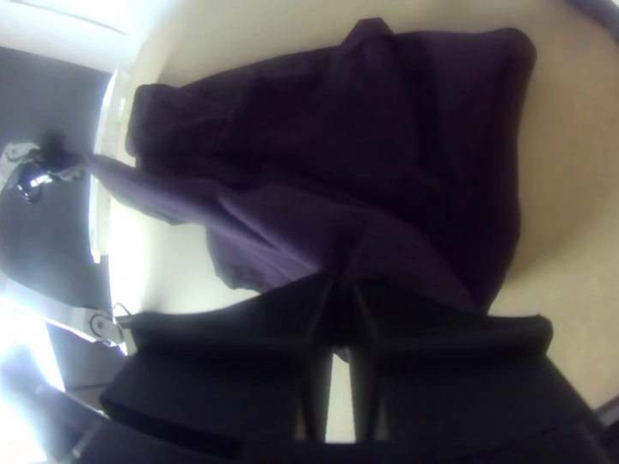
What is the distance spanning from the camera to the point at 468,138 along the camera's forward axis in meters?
0.133

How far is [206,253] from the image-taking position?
33.7 cm

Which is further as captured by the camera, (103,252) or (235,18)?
(103,252)

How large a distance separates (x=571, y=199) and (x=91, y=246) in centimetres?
102.4

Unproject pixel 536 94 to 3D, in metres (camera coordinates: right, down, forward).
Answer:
(0.142, -0.084, 0.131)

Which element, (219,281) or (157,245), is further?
(157,245)

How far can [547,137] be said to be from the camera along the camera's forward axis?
0.130 metres

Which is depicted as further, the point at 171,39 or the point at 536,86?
the point at 171,39

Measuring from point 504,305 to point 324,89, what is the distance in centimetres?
18.6

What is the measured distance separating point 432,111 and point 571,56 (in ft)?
0.389

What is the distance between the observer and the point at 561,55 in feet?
0.370

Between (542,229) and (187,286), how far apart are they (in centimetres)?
39.0

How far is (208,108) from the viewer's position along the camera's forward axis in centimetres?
28.8

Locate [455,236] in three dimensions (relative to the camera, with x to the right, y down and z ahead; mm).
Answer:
(80, 4, 150)

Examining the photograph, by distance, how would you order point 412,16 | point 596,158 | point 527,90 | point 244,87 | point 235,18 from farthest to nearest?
point 235,18, point 244,87, point 412,16, point 527,90, point 596,158

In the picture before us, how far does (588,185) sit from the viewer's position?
115 mm

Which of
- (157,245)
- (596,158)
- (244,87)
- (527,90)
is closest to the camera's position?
(596,158)

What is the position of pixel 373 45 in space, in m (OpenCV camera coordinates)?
(0.039, -0.119, 0.158)

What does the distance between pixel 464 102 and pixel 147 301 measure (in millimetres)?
553

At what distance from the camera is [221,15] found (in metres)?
0.341

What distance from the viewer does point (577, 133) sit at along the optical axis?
11.6 cm

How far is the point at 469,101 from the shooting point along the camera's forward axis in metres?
0.127

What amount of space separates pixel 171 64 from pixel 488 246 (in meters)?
0.551
